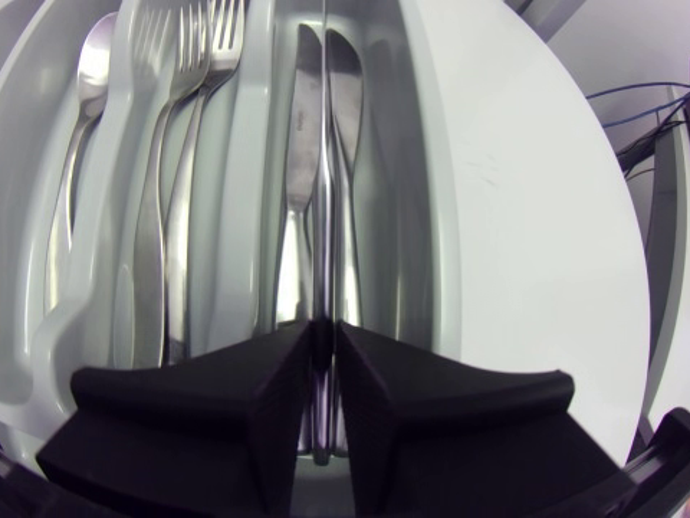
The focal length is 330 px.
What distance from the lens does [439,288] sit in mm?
93

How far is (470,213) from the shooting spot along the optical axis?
0.16 m

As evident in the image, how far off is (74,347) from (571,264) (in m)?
0.26

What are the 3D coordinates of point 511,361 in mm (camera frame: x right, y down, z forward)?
(88, 55, 150)

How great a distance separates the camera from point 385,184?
133 millimetres

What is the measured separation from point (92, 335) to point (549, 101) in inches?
12.57

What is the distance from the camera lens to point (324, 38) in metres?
0.15

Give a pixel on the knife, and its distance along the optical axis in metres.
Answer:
[344,206], 0.130 metres

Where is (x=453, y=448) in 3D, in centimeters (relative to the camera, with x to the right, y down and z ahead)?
(1.6, 2.8, 4.1)

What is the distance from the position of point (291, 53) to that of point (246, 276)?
11.9cm

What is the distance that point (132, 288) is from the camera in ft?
0.39

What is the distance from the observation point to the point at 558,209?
0.18 meters

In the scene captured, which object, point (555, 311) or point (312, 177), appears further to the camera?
point (555, 311)

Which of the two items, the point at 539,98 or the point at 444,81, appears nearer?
the point at 444,81

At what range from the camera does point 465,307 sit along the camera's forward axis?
0.491 ft

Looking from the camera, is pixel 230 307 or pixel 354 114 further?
pixel 354 114

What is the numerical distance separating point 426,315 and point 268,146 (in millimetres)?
87

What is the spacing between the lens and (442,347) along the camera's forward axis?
0.09m
